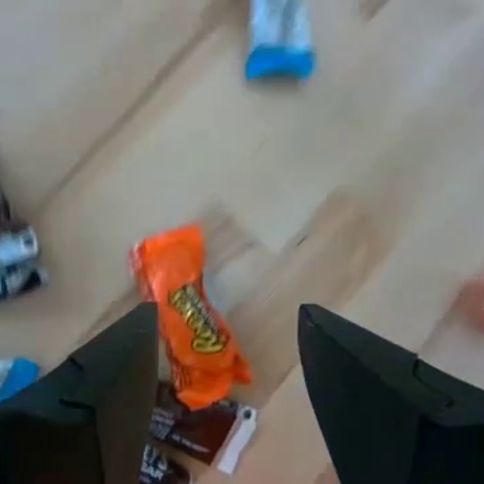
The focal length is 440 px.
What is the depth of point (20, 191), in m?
0.201
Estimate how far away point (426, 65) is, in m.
0.231
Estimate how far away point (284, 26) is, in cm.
20.8
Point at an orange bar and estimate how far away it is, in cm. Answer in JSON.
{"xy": [194, 320], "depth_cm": 18.8}
